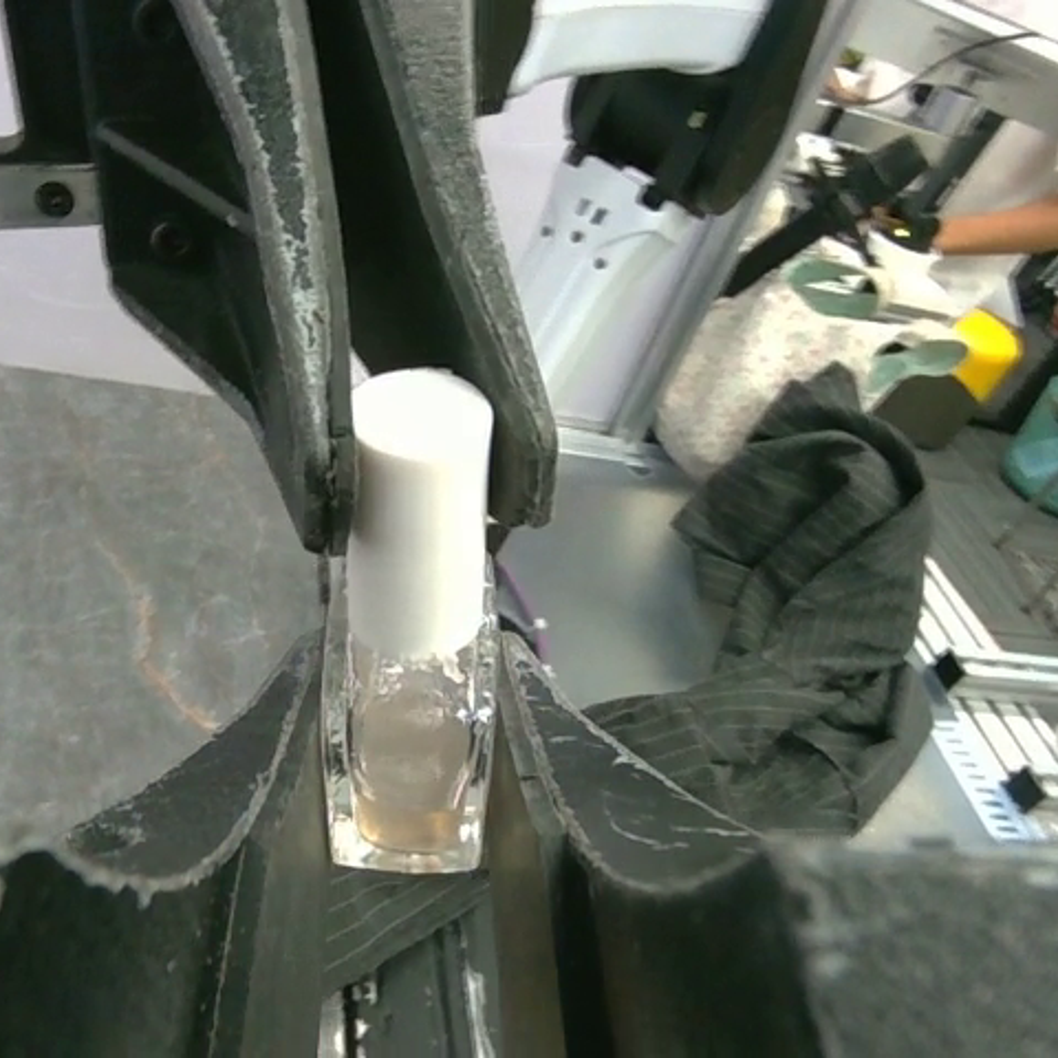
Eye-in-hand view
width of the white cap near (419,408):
1.4 cm
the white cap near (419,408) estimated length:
3.4 cm
